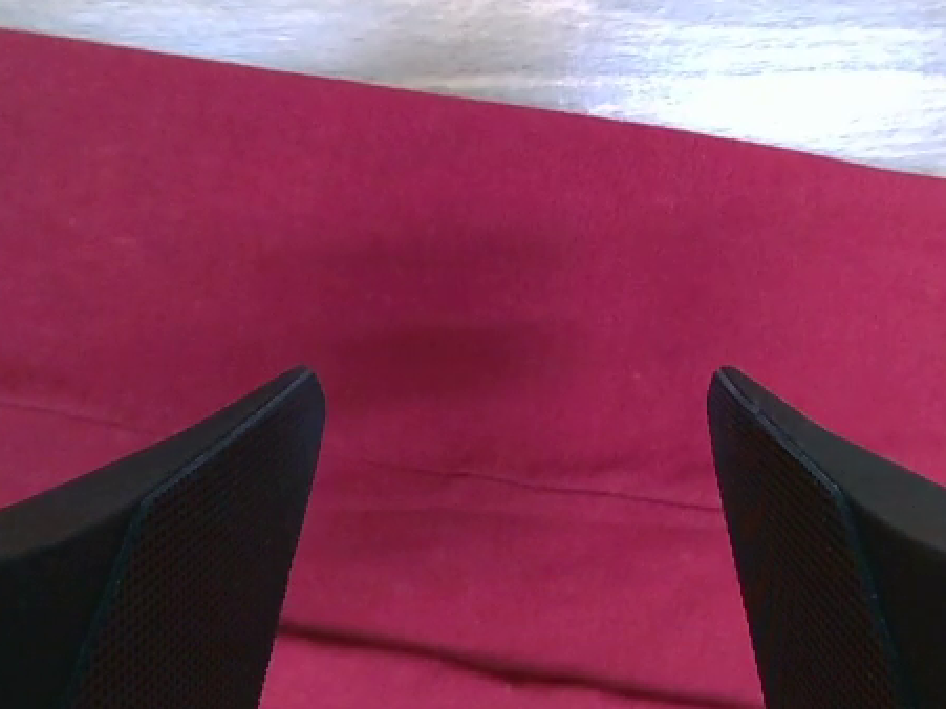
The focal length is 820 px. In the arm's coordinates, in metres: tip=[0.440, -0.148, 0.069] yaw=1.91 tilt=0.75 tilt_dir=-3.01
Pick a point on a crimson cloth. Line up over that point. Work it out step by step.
Crimson cloth: at (116, 235)
Spot straight below the gripper: (480, 334)
Error right in the picture ≈ -0.079 m
Error up in the picture ≈ 0.026 m
Picture right, in the arm's axes = (cos(yaw), sin(yaw)) = (cos(1.91), sin(1.91)) = (-0.333, 0.943)
Picture up, in the arm's axes = (-sin(yaw), cos(yaw)) = (-0.943, -0.333)
Move = error right × picture right + error up × picture up = -0.079 × (-0.333, 0.943) + 0.026 × (-0.943, -0.333) = (0.002, -0.083) m
New position = tip + move = (0.440, -0.148) + (0.002, -0.083) = (0.442, -0.231) m
Length of the move = √(0.002² + (-0.083)²) = 0.083 m
Already lined up (within 0.02 m)? 0.083 ≥ 0.02, so no
